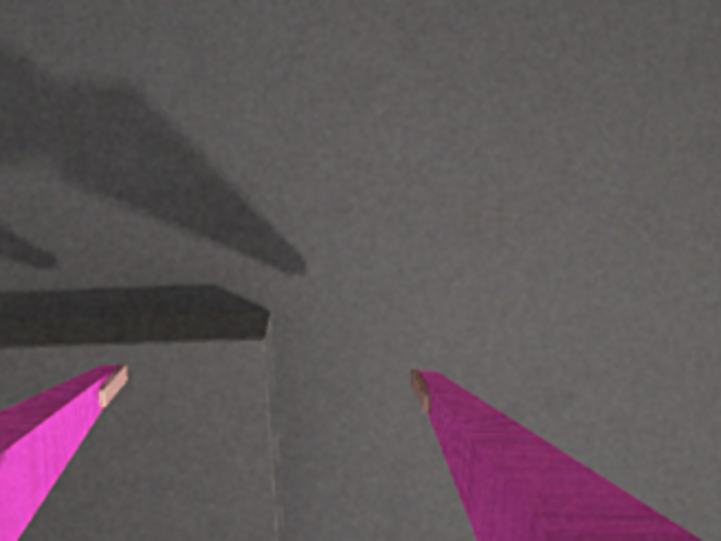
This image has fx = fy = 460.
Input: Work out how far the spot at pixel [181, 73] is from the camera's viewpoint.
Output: approximately 6.1 in
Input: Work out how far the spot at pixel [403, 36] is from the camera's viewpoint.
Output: approximately 6.3 in
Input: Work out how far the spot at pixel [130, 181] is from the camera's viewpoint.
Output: approximately 6.4 in
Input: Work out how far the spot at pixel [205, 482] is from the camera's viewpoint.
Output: approximately 6.8 in
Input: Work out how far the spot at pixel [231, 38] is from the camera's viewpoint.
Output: approximately 6.1 in
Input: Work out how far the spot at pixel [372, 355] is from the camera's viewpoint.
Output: approximately 7.6 in
